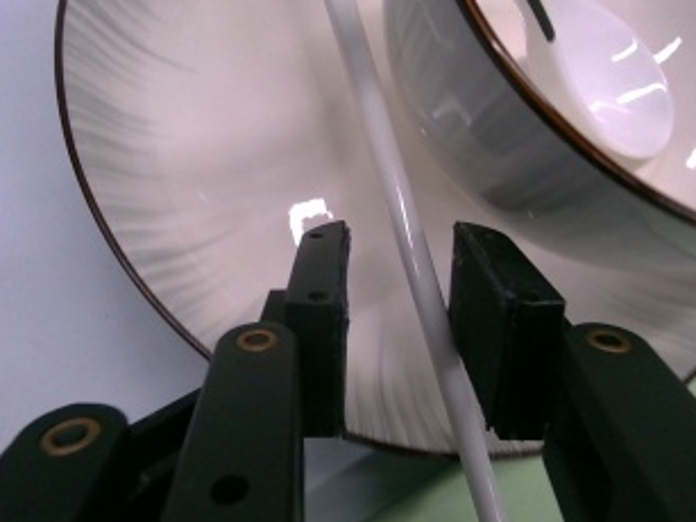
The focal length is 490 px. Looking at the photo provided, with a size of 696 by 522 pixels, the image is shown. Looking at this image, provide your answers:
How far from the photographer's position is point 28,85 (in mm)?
127

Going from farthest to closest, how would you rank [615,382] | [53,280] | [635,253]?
[53,280], [635,253], [615,382]

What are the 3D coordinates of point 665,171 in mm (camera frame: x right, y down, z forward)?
(82, -23, 125)

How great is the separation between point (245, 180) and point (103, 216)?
40 millimetres

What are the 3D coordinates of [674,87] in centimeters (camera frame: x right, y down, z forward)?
(8.8, -4.7, 13.0)

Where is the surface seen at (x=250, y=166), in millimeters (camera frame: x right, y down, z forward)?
(-25, -24, 127)

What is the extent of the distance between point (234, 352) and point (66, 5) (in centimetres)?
8.6

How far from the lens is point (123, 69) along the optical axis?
113mm

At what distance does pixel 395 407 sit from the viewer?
0.094 m

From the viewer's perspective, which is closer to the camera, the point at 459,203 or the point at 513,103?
the point at 513,103

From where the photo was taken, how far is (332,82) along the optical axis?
136 mm

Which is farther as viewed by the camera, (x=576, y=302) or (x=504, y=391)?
(x=576, y=302)

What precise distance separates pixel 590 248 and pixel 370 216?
58mm

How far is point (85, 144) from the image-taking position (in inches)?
3.84

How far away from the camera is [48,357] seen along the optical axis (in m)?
0.114

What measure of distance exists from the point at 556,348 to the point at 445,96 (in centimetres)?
4.4

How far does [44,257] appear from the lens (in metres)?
0.119

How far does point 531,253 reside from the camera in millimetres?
136

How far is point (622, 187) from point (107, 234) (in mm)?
88

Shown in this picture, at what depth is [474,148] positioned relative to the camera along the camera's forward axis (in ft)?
0.275

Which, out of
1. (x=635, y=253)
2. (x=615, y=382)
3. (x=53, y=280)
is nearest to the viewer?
(x=615, y=382)

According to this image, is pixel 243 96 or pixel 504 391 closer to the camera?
pixel 504 391
